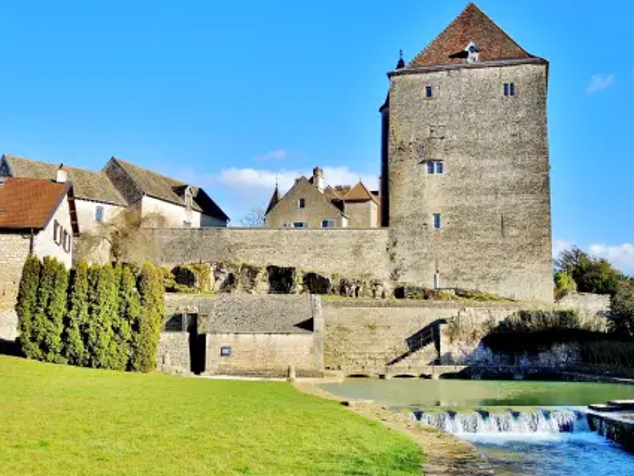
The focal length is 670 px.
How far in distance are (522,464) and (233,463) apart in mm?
6386

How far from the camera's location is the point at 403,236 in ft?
140

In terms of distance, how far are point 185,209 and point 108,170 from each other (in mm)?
5796

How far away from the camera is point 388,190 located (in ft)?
144

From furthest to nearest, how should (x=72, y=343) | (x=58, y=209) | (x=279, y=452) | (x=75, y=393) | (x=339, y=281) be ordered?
(x=339, y=281) → (x=58, y=209) → (x=72, y=343) → (x=75, y=393) → (x=279, y=452)

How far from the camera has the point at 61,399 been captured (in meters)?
13.6

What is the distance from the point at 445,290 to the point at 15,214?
24.4m

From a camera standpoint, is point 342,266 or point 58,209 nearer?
point 58,209

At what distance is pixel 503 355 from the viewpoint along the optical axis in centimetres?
3496

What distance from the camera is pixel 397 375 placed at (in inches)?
1300

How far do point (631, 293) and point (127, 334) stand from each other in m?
29.4

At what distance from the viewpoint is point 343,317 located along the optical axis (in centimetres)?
3595

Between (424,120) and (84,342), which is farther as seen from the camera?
(424,120)

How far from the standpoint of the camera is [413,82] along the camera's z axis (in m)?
43.4

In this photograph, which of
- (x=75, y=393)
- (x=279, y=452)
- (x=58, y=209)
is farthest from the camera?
(x=58, y=209)

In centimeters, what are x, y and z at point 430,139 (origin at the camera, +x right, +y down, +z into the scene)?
(729, -630, 4310)

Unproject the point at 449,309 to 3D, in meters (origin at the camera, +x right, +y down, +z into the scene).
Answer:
(7.20, 3.88, 35.84)

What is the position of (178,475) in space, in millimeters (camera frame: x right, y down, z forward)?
(-1506, 2578, 7220)

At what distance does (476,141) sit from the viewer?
42.4 m

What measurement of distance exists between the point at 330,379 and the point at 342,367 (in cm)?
461

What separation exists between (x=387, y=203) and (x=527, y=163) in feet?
30.4

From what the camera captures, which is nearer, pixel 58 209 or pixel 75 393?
pixel 75 393

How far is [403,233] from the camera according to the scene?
140 feet
